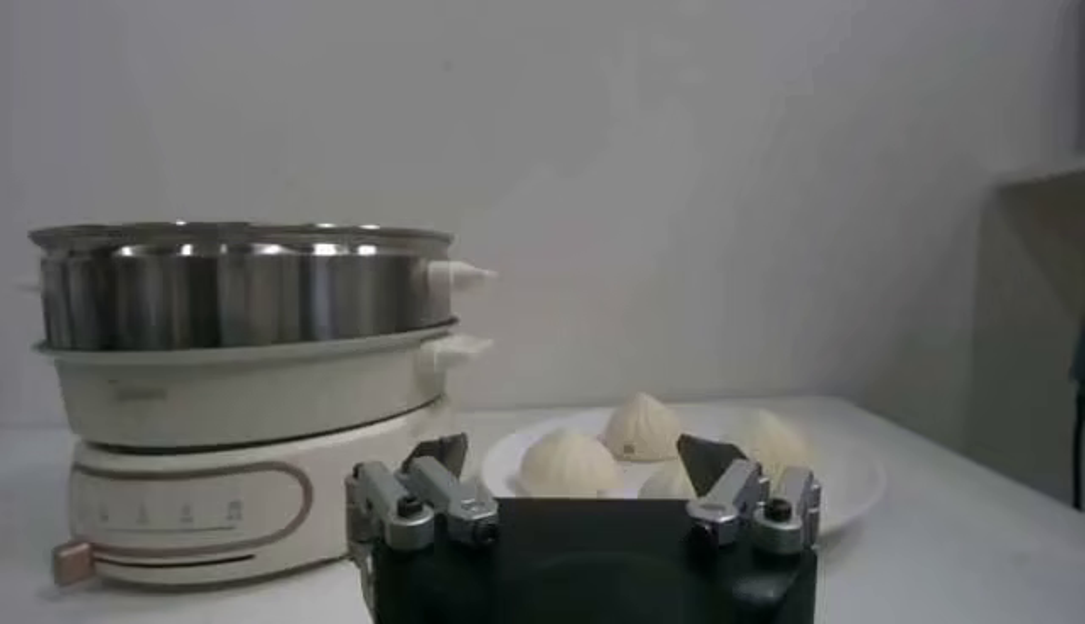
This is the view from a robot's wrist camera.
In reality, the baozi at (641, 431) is 3 in wide.
